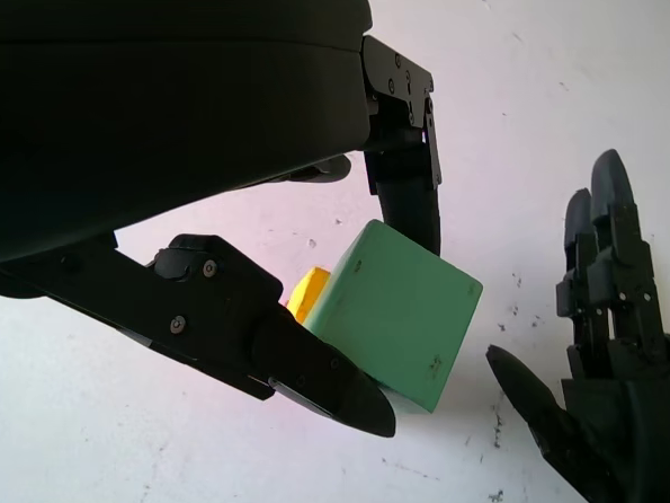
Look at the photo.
Compare the depth of pixel (x=592, y=115) and pixel (x=499, y=430); which is closer to the camera?
Answer: pixel (x=499, y=430)
Pixel (x=146, y=394) closer than 40 cm to the lens? Yes or no?
Answer: yes
Tell me the distance from the viewpoint to pixel (x=653, y=440). Answer in cm. Just the number.
Answer: 17.6
please estimate depth for pixel (x=109, y=447)
Answer in cm. Just the number.
Answer: 24.7
Tell me how far it is between pixel (x=146, y=394) and pixel (x=598, y=468). Answer in cm. Just the number.
Answer: 23.3
What's the depth to pixel (x=598, y=468)? Answer in cm. Just the number.
Answer: 18.8
Range to pixel (x=535, y=102)? Answer in cm. Just the number.
Answer: 39.9
how far between pixel (x=592, y=115) and pixel (x=535, y=102)
Answer in cm. Just the number.
Answer: 6.2
